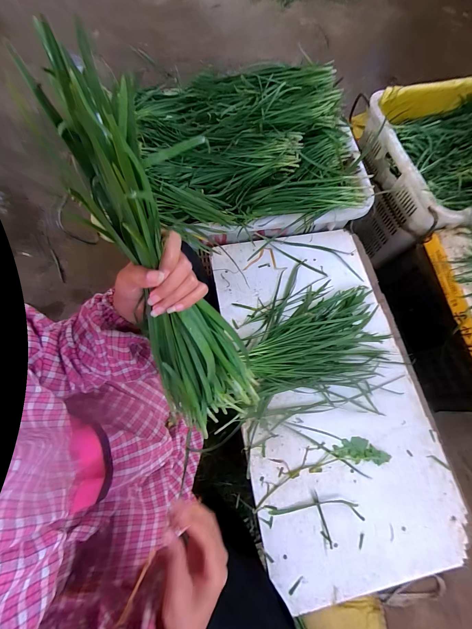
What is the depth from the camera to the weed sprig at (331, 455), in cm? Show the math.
Opposite edges: (256, 509), (390, 457)
True span parallel to the image plane ≈ 27.7 cm
Apparent span = sqrt((390 - 256)^2 + (509 - 457)^2) = 144 px
Focal length ≈ 270 px
Depth = focal length * true span / apparent span = 270 * 27.7 / 144 = 51.9 cm
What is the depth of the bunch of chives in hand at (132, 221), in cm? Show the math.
Opposite edges: (42, 18), (216, 416)
True span parallel to the image plane ≈ 39.1 cm
Apparent span = sqrt((216 - 42)^2 + (416 - 18)^2) = 434 px
Depth = focal length * true span / apparent span = 270 * 39.1 / 434 = 24.3 cm
